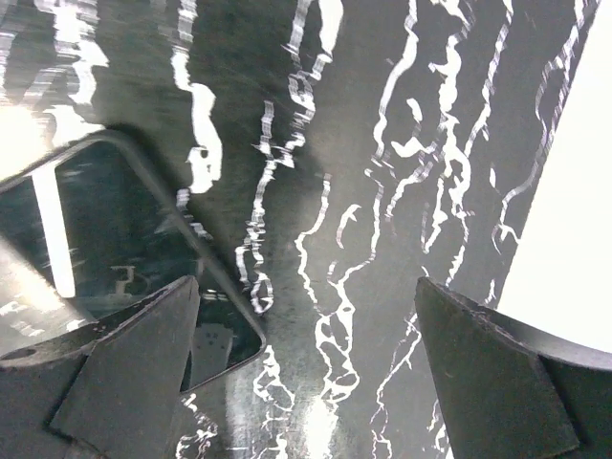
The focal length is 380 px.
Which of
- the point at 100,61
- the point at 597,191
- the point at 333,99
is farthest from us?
the point at 597,191

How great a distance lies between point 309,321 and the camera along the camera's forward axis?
240mm

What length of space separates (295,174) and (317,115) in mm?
32

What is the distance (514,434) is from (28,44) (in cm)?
21.0

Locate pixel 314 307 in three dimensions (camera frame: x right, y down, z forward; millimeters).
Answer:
(3, 46, 236)

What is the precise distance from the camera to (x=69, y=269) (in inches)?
7.46

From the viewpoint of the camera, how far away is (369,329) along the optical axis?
0.254 metres

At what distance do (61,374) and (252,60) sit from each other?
0.149 m

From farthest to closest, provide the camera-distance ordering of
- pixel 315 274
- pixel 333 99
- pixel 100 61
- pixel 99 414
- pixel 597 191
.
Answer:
pixel 597 191 > pixel 315 274 > pixel 333 99 > pixel 100 61 > pixel 99 414

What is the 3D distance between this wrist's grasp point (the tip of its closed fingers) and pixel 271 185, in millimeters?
69

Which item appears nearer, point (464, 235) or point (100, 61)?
point (100, 61)

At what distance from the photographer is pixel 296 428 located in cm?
27.7

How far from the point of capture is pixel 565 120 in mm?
223

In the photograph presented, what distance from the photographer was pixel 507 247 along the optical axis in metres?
0.253

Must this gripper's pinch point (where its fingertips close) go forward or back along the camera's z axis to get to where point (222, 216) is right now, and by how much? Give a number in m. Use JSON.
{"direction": "forward", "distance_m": 0.049}

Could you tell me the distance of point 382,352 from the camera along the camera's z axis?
26.5 cm

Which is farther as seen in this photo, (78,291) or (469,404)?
(78,291)

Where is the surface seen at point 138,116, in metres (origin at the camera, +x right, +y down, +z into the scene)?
(-0.079, -0.054, 0.170)

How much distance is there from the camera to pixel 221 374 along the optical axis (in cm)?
23.1

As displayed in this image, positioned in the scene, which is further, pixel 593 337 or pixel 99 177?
pixel 593 337

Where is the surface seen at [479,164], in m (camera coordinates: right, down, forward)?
(0.101, -0.041, 0.222)

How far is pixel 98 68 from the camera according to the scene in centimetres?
15.9

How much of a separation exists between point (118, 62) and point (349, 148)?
11.5cm

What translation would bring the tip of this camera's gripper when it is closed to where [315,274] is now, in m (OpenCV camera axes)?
(0.005, 0.006, 0.077)

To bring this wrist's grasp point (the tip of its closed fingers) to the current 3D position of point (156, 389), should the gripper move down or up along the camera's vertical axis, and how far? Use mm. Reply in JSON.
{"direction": "down", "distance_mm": 25}

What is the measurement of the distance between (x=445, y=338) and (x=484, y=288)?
0.170m

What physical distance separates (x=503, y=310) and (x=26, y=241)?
0.303 meters
